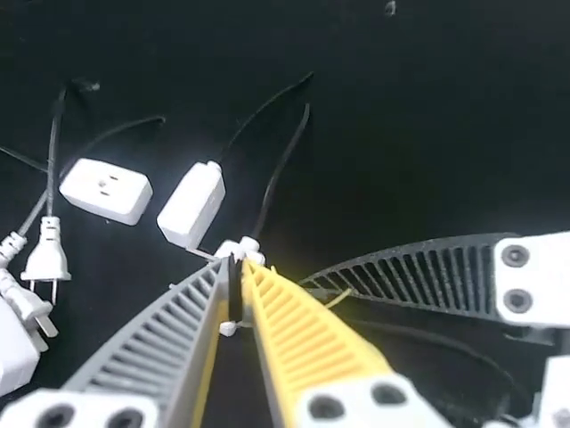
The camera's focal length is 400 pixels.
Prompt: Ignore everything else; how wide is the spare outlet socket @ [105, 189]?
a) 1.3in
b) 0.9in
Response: a

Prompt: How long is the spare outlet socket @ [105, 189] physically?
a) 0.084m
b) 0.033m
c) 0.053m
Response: c

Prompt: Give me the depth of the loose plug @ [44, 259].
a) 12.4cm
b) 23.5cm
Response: b

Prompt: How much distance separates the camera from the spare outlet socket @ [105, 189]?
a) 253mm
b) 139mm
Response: a

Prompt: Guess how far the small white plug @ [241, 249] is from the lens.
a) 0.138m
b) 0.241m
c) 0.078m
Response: b

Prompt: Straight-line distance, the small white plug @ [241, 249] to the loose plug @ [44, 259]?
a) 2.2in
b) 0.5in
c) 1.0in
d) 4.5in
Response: d

